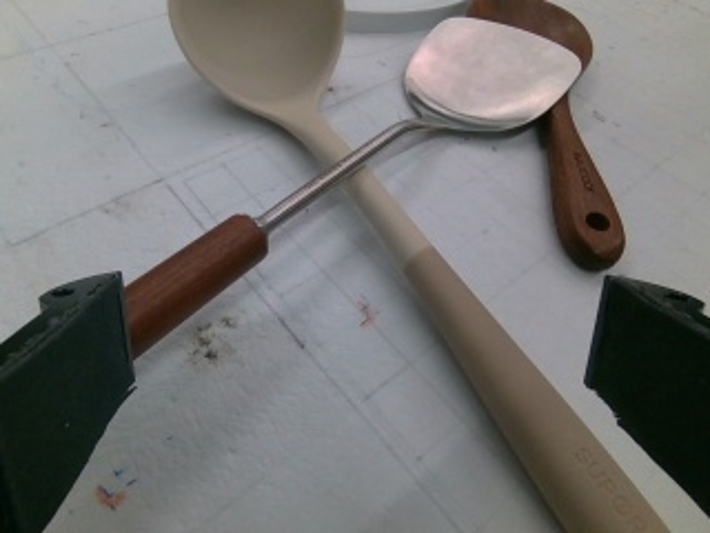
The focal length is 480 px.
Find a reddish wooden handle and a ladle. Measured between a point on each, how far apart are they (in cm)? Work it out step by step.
Reddish wooden handle: pixel (185, 283), depth: about 13.7 cm
Ladle: pixel (589, 227), depth: about 19.2 cm
Offset across the image: about 14.9 cm
Depth offset = 19.2 - 13.7 = 5.5 cm
Straight-line distance = sqrt(offset across the image^2 + depth offset^2) = sqrt(14.9^2 + 5.5^2) = 15.9 cm
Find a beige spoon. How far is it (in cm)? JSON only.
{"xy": [260, 45], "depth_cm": 23.9}
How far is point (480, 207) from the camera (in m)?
0.21
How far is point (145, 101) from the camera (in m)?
0.24
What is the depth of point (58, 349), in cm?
6.8
